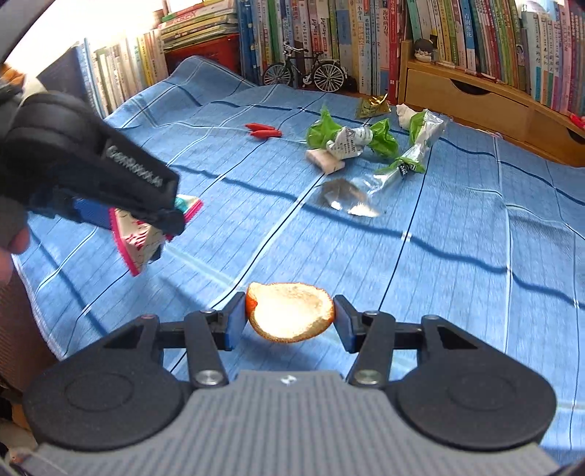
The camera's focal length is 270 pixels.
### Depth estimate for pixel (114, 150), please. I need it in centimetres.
Approx. 9.1 cm.

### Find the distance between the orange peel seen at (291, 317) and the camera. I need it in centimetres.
Approx. 11.5 cm.

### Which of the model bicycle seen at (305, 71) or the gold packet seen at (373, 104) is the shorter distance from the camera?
The gold packet.

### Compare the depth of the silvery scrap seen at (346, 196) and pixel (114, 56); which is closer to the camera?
The silvery scrap seen at (346, 196).

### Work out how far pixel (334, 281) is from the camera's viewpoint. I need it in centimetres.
Approx. 21.0 cm.

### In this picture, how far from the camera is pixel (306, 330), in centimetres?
Approx. 11.1 cm.

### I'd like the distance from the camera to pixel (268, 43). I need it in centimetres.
Approx. 48.6 cm.

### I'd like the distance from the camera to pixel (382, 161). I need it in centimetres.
Approx. 30.9 cm.

